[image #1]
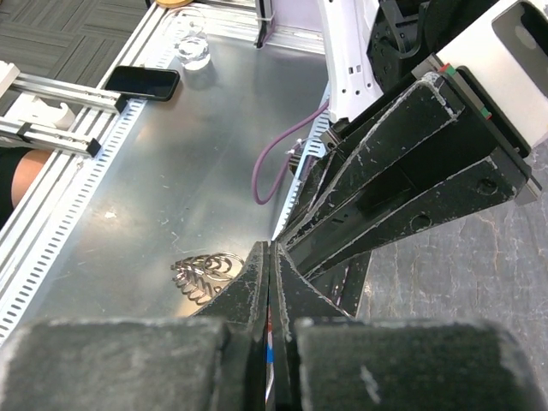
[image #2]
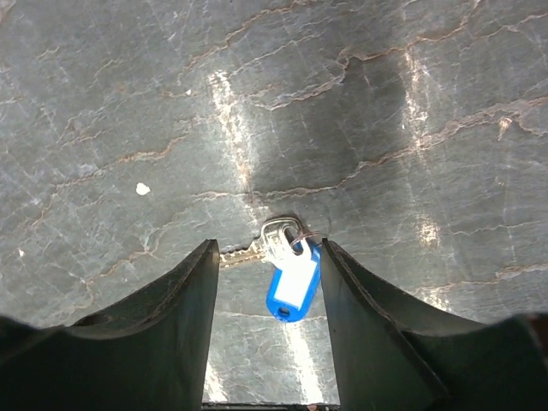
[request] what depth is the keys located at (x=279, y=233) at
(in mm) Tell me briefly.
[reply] About 173 mm from the camera.
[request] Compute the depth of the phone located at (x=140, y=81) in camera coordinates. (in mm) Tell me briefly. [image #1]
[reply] Roughly 754 mm from the viewpoint.
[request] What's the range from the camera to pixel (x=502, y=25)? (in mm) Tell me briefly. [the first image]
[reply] Estimated at 139 mm.
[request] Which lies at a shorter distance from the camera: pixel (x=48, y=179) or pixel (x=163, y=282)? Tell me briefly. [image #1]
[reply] The closer one is pixel (x=163, y=282).
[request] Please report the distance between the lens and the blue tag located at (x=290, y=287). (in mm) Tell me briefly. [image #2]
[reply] 183 mm, roughly.
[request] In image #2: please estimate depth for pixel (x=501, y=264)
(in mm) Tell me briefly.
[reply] 159 mm from the camera.
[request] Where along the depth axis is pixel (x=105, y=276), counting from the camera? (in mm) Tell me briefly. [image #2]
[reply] Somewhere near 209 mm.
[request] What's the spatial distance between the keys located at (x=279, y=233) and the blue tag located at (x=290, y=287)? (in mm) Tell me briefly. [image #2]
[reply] Around 30 mm.
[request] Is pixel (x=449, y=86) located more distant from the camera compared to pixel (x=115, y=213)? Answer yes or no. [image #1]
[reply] No
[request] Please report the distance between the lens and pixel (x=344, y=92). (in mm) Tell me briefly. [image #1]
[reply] The camera is 488 mm from pixel (x=344, y=92).
